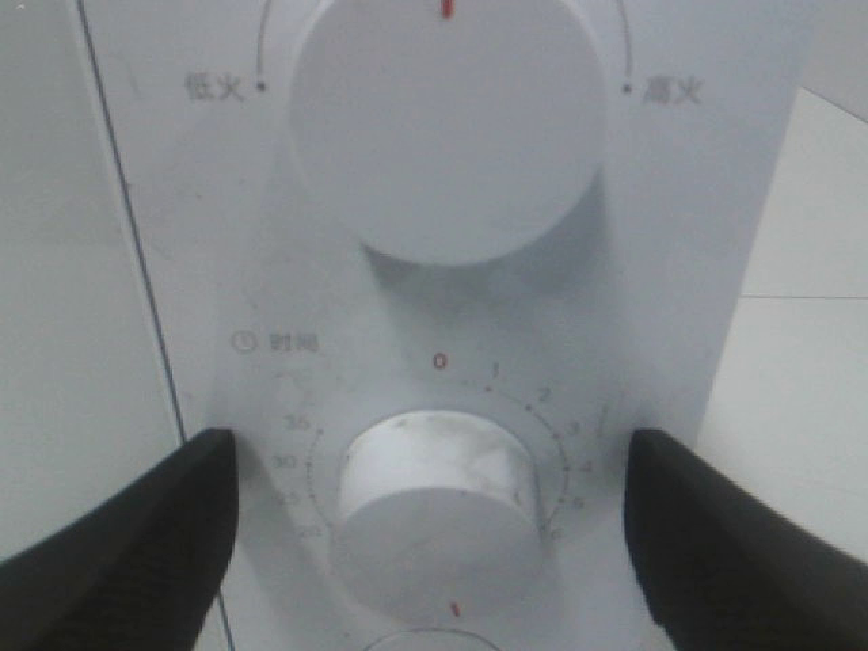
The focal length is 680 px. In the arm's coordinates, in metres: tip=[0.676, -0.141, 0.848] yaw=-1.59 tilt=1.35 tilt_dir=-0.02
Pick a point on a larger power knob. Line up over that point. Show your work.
Larger power knob: at (446, 129)
Where the gripper would land: (435, 476)
Offset right in the picture ≈ -0.002 m
Offset up in the picture ≈ -0.008 m (measured in the arm's xy plane; from this camera angle, the point appears above the landing spot)
Picture right, in the arm's axes = (cos(yaw), sin(yaw)) = (cos(-1.59), sin(-1.59)) = (-0.019, -1.000)
Picture up, in the arm's axes = (-sin(yaw), cos(yaw)) = (1.000, -0.019)
Move = offset right × picture right + offset up × picture up = -0.002 × (-0.019, -1.000) + (-0.008) × (1.000, -0.019) = (-0.008, 0.002) m
New position = tip + move = (0.676, -0.141) + (-0.008, 0.002) = (0.668, -0.139) m
Distance to move = √((-0.008)² + 0.002²) = 0.008 m
Lined up already (within 0.02 m)? 0.008 < 0.02, so yes
